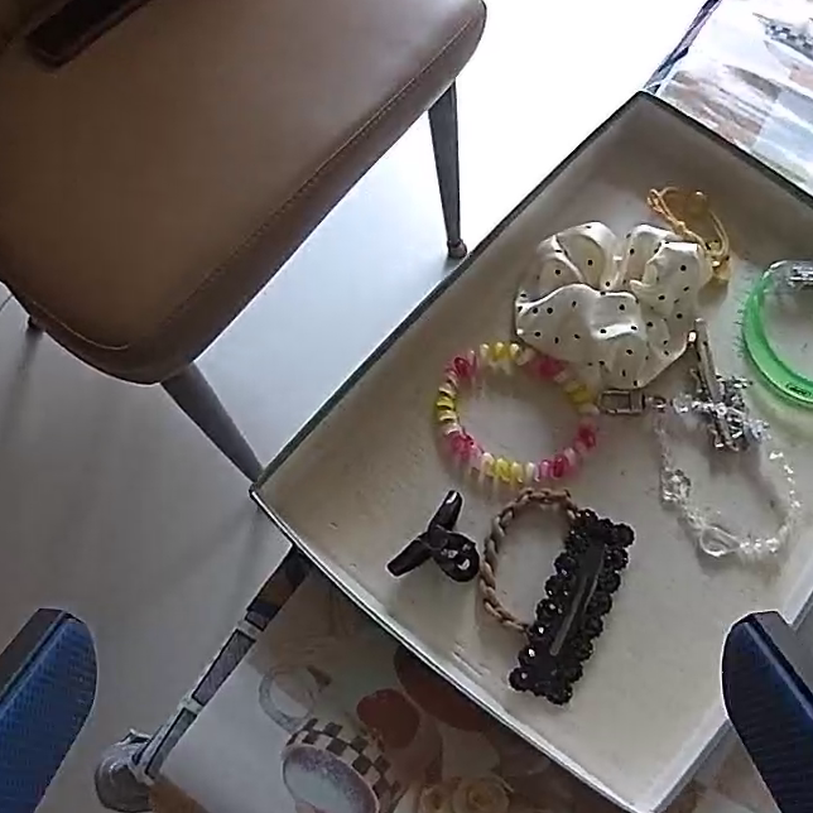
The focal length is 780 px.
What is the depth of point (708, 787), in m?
0.285
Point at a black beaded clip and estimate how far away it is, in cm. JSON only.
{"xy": [585, 578], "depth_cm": 31.1}
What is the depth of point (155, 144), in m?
0.597
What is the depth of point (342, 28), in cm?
64.0
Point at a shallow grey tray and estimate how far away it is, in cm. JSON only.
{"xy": [360, 476], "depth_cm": 34.7}
